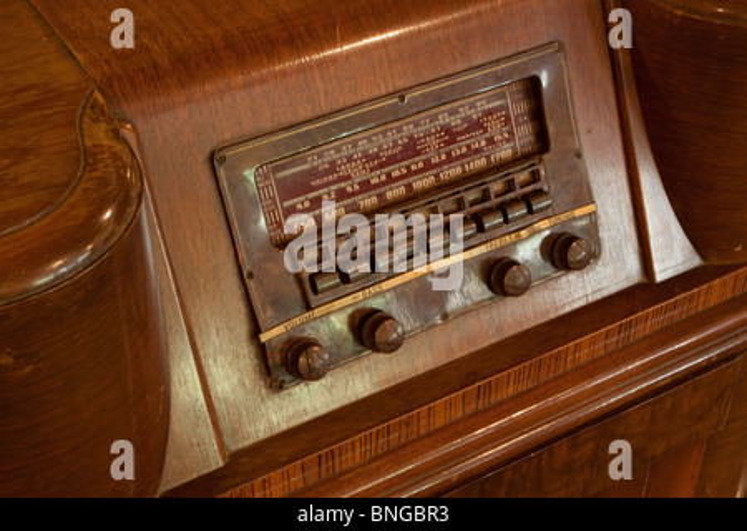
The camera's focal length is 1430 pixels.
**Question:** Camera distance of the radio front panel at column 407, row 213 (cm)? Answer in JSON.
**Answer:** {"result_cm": 100.3}

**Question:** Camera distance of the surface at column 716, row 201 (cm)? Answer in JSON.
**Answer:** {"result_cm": 108.5}

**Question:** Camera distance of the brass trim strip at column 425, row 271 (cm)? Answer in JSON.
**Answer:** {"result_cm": 101.8}

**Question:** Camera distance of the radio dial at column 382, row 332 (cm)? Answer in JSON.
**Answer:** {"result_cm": 98.4}

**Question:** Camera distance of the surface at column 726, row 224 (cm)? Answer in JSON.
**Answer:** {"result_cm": 109.5}

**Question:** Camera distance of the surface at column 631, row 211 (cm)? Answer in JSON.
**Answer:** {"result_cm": 110.2}

